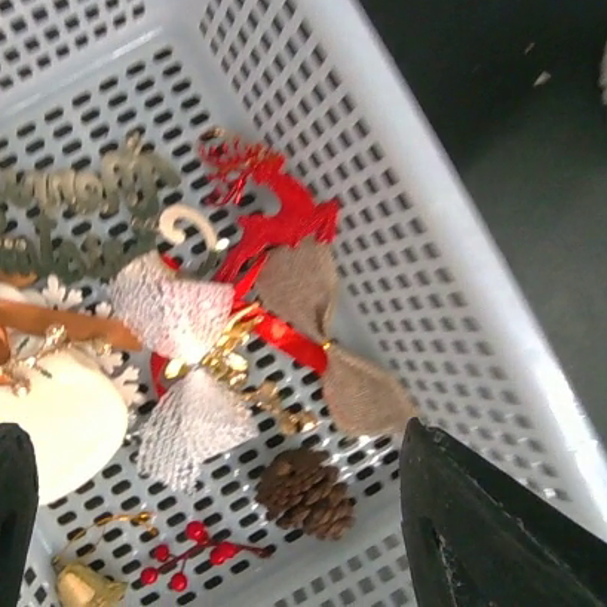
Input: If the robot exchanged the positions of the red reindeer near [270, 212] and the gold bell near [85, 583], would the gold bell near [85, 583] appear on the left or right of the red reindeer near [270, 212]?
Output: Right.
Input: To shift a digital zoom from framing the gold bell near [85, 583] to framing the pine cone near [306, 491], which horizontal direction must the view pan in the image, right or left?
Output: Right.
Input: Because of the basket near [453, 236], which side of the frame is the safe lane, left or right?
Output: Left.
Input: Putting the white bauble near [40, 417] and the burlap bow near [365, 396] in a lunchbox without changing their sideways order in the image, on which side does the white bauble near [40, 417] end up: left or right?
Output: Left.
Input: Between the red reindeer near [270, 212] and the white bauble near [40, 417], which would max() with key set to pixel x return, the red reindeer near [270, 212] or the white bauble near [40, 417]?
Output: The red reindeer.
